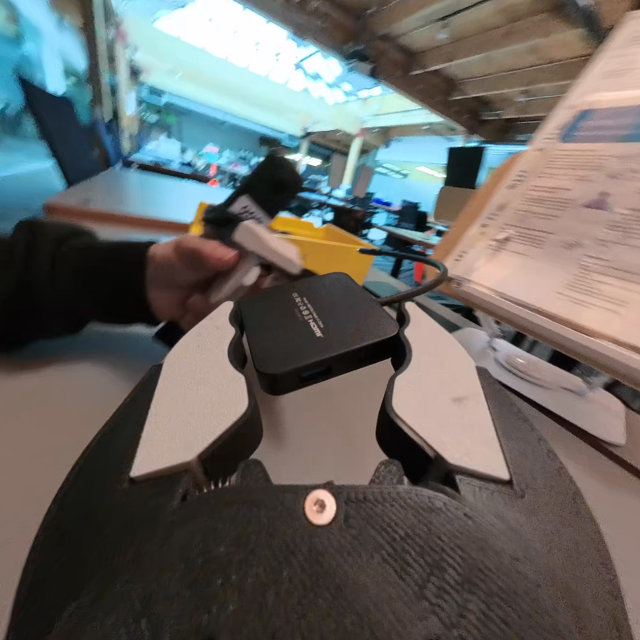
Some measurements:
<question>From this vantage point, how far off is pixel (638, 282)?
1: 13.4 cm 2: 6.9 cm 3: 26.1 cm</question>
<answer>3</answer>
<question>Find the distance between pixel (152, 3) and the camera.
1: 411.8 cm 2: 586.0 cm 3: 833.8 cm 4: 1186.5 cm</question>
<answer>1</answer>
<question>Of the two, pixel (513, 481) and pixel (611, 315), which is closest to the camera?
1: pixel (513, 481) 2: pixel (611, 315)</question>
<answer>1</answer>
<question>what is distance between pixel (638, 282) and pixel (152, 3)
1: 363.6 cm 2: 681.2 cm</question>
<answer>2</answer>
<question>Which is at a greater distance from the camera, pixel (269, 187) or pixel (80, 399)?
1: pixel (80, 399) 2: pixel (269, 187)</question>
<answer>2</answer>
